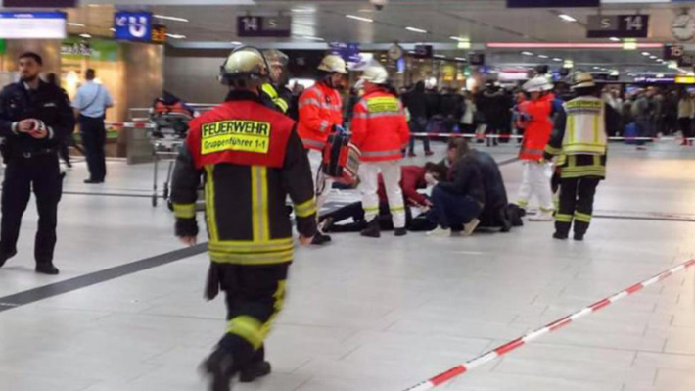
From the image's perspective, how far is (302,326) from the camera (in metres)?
6.54

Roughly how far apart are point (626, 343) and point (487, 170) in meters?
4.84

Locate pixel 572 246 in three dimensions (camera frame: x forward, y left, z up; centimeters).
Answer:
(1032, -221, -50)

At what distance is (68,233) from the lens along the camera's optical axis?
34.7 ft

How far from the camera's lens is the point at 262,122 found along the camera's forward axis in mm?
4637

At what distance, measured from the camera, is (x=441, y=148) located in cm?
2703

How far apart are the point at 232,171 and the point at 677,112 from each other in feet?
102

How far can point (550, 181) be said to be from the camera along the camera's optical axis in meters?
12.5

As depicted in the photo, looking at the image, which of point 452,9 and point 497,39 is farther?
point 497,39

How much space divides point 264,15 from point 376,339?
598 inches

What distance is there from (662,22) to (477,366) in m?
19.8

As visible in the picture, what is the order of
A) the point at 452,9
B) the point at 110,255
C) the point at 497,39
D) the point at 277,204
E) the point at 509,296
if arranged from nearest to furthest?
the point at 277,204, the point at 509,296, the point at 110,255, the point at 452,9, the point at 497,39

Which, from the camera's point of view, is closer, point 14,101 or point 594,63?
point 14,101

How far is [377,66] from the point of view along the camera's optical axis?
1079 cm

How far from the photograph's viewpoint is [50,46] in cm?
2303

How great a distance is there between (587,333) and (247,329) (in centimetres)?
271

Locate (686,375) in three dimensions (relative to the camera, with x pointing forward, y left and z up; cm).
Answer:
(553, -179, -95)

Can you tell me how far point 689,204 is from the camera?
14.5 meters

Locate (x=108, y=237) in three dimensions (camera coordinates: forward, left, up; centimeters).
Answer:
(1035, 236, -42)

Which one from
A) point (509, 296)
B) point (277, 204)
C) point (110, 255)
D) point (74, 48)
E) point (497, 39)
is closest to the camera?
point (277, 204)

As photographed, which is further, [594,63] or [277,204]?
[594,63]

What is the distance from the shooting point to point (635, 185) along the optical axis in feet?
56.1

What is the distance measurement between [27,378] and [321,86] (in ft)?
17.5
